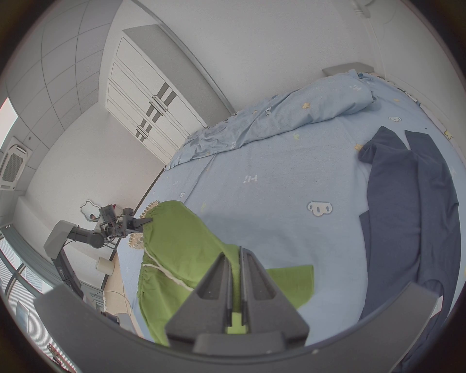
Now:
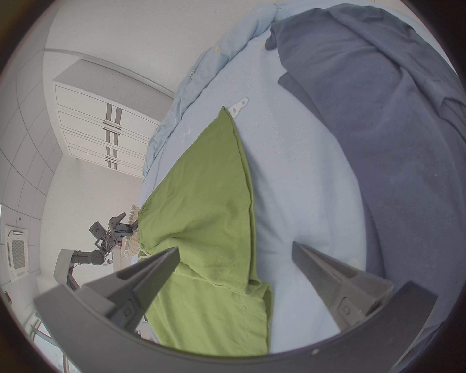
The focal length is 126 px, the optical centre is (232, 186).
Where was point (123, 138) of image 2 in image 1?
[163, 120]
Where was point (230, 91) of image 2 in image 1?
[315, 177]
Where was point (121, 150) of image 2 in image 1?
[156, 129]
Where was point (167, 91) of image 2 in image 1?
[223, 97]
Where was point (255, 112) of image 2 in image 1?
[335, 230]
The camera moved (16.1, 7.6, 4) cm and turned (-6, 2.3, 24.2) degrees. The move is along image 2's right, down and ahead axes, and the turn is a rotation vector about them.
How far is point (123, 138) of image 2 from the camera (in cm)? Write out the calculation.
In image 1: (163, 120)
Lens distortion: too large to triangulate
Depth by eye ~ 120.7 cm
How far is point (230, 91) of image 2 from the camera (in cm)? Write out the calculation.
In image 1: (315, 177)
Lens distortion: too large to triangulate
Depth by eye ~ 22.8 cm
